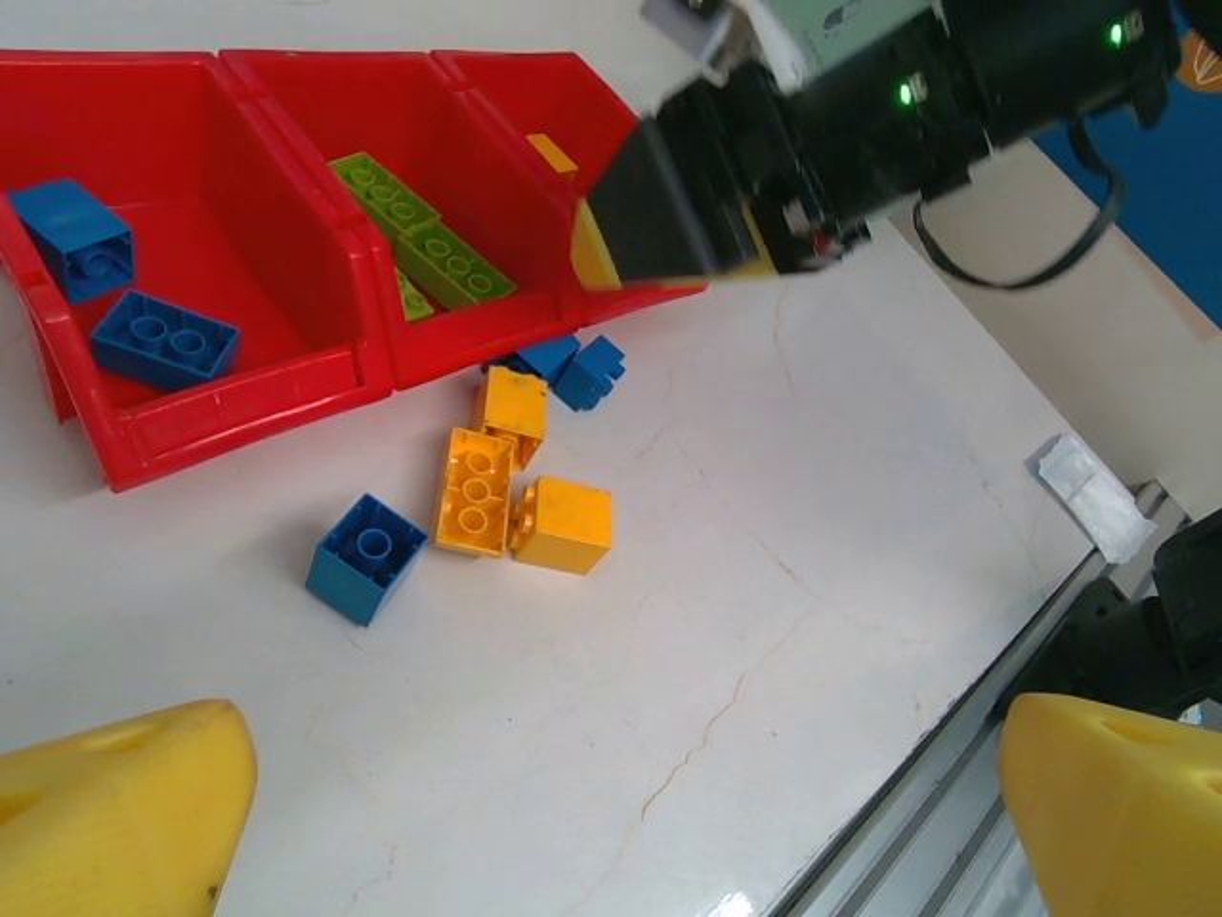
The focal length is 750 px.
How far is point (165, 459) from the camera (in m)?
0.277
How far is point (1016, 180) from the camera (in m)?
0.734
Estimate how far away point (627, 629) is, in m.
0.371
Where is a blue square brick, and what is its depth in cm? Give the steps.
Pixel: (155, 342)
Edges: (150, 383), (178, 306)
Span in pixels = sqrt((178 - 150)^2 + (383 - 306)^2) = 82 px
Physical span: about 3.6 cm
Depth = focal length * physical span / span in pixels = 750 * 3.6 / 82 = 32.9 cm
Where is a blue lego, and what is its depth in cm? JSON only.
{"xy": [86, 247], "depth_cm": 31.7}
